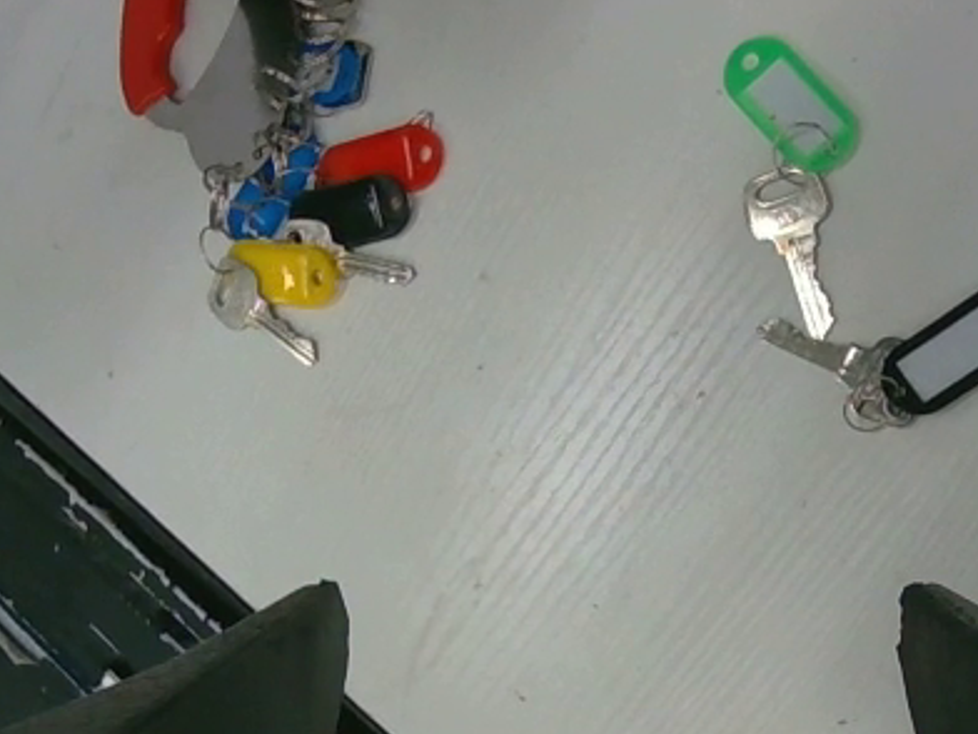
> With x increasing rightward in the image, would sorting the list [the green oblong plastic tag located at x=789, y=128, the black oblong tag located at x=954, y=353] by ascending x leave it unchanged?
yes
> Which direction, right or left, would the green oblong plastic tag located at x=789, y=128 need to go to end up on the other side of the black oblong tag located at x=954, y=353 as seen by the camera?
right
